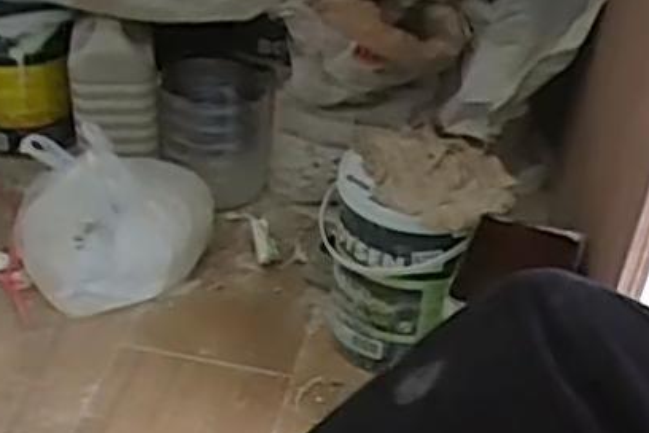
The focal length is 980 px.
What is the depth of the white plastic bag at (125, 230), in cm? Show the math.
Edges: (14, 219), (214, 219)
Physical span ~ 24.9 cm
Span in pixels = 214 - 14 = 200 px
Distance from the camera = focal length * physical span / span in pixels = 980 * 24.9 / 200 = 122.0 cm
